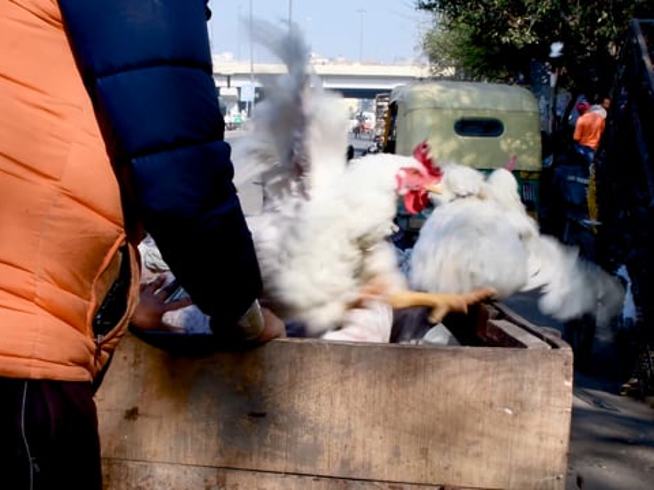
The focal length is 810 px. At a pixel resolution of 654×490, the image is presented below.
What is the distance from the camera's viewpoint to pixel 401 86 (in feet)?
41.7

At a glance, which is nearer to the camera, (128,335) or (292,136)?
(128,335)

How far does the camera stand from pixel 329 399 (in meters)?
2.13

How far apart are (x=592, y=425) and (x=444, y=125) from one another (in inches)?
251

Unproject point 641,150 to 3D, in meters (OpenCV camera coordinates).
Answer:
(2.16, -0.65, 5.68)

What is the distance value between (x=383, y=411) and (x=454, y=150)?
920cm

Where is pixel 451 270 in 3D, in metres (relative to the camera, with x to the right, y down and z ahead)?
(0.55, 0.11, 3.62)

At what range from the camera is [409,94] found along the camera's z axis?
11.5 metres

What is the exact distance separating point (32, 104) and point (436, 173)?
2369 millimetres

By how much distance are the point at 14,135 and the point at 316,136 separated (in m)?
1.58

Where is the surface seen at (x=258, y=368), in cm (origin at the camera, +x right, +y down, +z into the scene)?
(-18, 33, 215)

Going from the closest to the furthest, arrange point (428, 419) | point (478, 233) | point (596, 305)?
point (428, 419) < point (478, 233) < point (596, 305)

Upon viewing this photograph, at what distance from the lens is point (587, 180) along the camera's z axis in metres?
8.29

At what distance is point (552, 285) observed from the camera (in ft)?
14.5

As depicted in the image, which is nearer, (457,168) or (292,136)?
(292,136)

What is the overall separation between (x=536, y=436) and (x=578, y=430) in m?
3.52

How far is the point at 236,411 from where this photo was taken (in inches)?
84.9

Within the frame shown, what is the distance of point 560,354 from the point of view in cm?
210

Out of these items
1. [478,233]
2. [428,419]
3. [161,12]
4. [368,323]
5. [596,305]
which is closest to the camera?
[161,12]

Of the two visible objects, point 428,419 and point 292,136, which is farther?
point 292,136

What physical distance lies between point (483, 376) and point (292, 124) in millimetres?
1395

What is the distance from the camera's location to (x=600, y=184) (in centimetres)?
659

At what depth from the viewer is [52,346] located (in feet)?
5.59
